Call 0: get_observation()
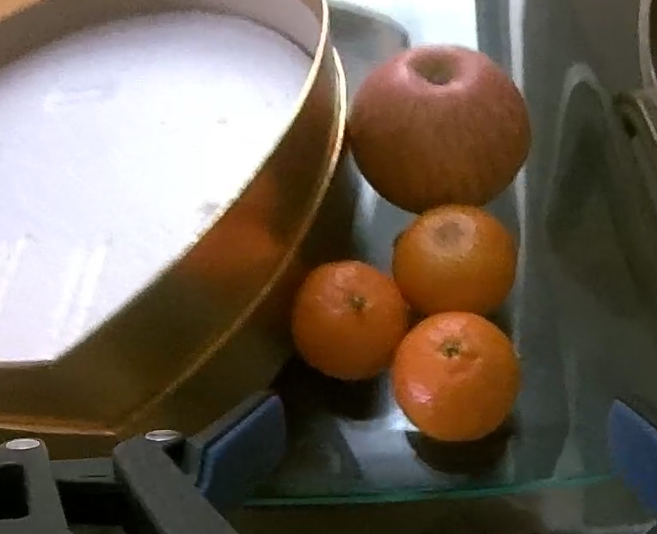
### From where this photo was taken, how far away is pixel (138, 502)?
8 cm

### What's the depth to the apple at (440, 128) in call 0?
25 cm

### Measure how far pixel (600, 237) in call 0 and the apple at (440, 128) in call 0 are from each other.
12 cm

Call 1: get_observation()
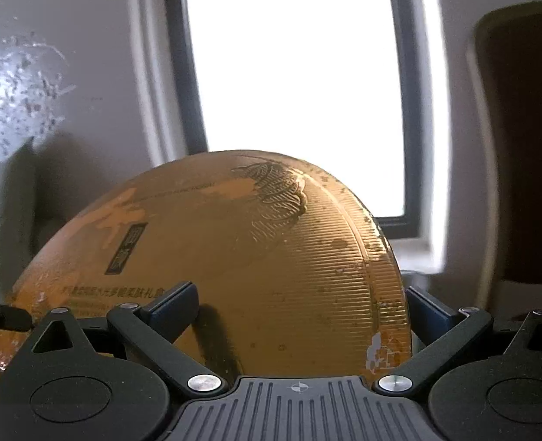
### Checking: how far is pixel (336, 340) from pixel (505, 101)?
39 cm

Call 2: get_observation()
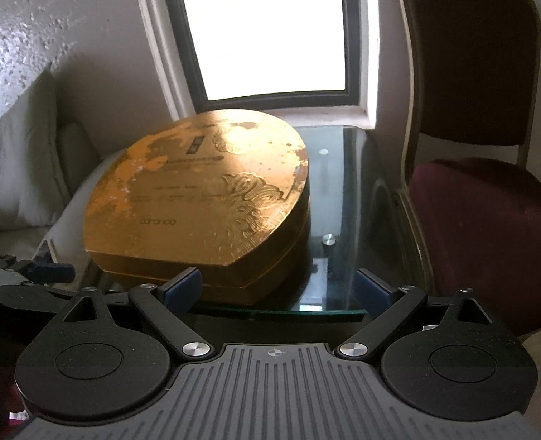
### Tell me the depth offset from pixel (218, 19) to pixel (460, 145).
-8 cm

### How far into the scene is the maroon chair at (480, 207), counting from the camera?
40 cm

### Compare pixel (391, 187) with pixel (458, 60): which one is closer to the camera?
pixel (458, 60)

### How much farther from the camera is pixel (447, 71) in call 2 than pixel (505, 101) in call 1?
6 cm

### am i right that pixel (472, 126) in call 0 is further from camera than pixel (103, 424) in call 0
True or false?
true

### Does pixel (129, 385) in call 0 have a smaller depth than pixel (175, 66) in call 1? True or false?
true

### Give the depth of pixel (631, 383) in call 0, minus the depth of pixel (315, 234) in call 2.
-17 cm

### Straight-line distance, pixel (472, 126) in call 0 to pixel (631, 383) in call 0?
13 cm

